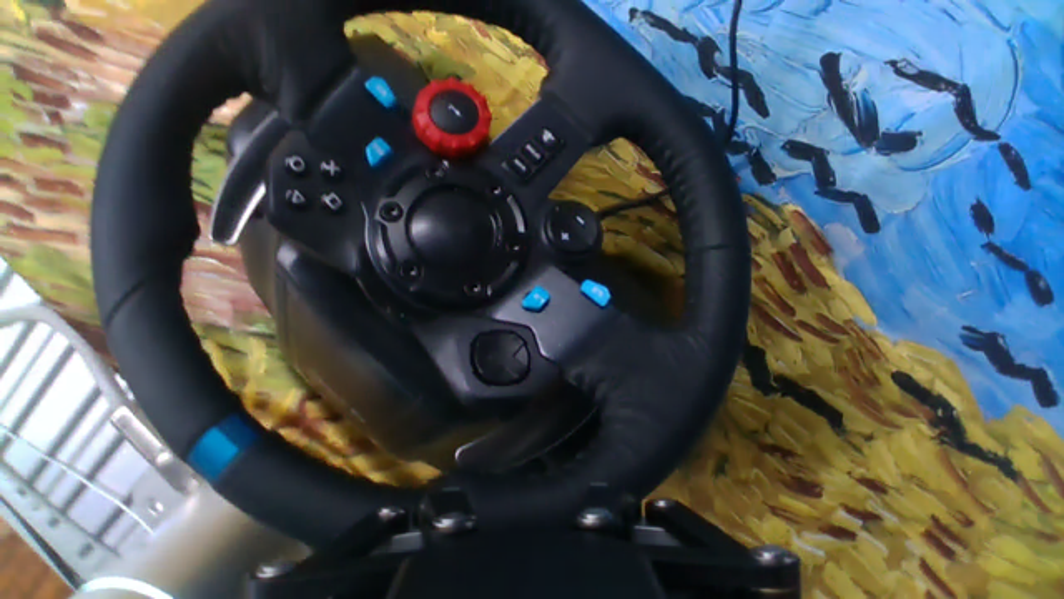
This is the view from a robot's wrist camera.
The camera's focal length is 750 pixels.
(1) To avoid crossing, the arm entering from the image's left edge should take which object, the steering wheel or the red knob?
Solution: the steering wheel
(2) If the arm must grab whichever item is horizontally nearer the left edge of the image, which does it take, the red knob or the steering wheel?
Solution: the steering wheel
